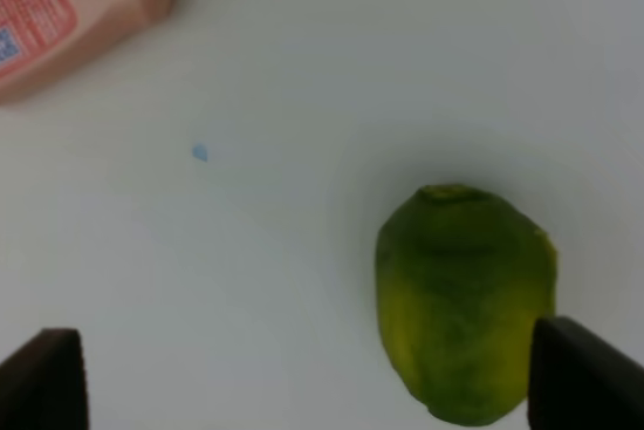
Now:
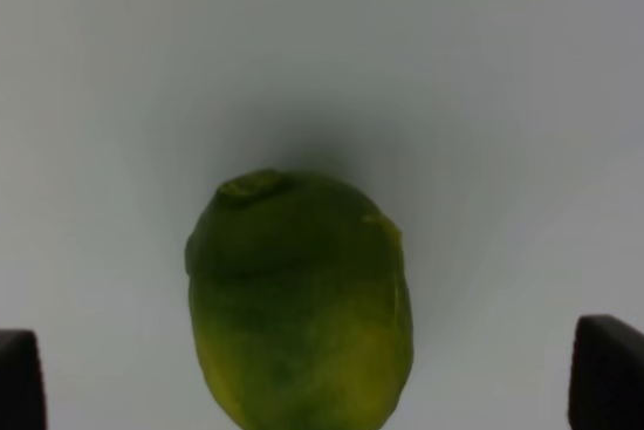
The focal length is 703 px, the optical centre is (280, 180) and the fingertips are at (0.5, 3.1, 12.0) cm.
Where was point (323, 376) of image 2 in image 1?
[489, 344]
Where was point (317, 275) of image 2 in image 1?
[497, 263]
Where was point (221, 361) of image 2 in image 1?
[408, 316]
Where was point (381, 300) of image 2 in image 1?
[541, 296]
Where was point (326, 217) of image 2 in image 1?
[505, 223]
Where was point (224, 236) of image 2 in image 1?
[425, 221]
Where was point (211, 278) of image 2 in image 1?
[414, 250]
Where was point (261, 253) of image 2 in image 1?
[455, 238]
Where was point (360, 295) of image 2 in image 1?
[527, 288]
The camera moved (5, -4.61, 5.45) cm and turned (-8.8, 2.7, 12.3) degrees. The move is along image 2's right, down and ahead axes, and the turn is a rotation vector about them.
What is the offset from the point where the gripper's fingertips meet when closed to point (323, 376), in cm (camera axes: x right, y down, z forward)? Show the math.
Match in image 1: (489, 344)
Lens distortion: small
Without the rotation = (489, 344) rotated by (8.8, -2.7, -12.3) degrees = (468, 190)
Disparity in y = 190 − 376 = -186 px
Pixels from centre = 190 − 180 = 10 px
Depth = (focal length × move down − pixels from centre × move ahead) / disparity = (703 × (-4.61) − 10 × 5.45) / (-186) = (-3240.83 − 54.5) / (-186) = -3295.33 / (-186) = 17.7 cm
Right of the camera = (x − centre x) × depth / focal length = (323 − 280) × 17.7 / 703 = 1.1 cm
Down from the camera = (y − centre y) × depth / focal length = (376 − 180) × 17.7 / 703 = 4.9 cm
Offset = (right, down, depth) − fingertips = (1.1, 4.9, 17.7) − (0.5, 3.1, 12.0) = (0.6, 1.8, 5.7) cm
Between the fingers? no
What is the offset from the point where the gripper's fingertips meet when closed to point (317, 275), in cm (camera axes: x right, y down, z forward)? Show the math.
Match in image 1: (497, 263)
Lens distortion: small
Without the rotation = (497, 263) rotated by (8.8, -2.7, -12.3) degrees = (462, 111)
Disparity in y = 111 − 275 = -164 px
Pixels from centre = 111 − 180 = -69 px
Depth = (focal length × move down − pixels from centre × move ahead) / disparity = (703 × (-4.61) − (-69) × 5.45) / (-164) = (-3240.83 − (-376.05)) / (-164) = -2864.78 / (-164) = 17.5 cm
Right of the camera = (x − centre x) × depth / focal length = (317 − 280) × 17.5 / 703 = 0.9 cm
Down from the camera = (y − centre y) × depth / focal length = (275 − 180) × 17.5 / 703 = 2.4 cm
Offset = (right, down, depth) − fingertips = (0.9, 2.4, 17.5) − (0.5, 3.1, 12.0) = (0.4, -0.7, 5.5) cm
Between the fingers? no
